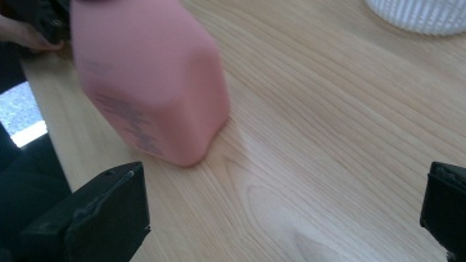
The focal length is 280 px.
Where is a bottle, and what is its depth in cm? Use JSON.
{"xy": [150, 77], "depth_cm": 13.8}
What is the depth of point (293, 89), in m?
0.23
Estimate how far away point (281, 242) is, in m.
0.16
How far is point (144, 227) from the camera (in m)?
0.08
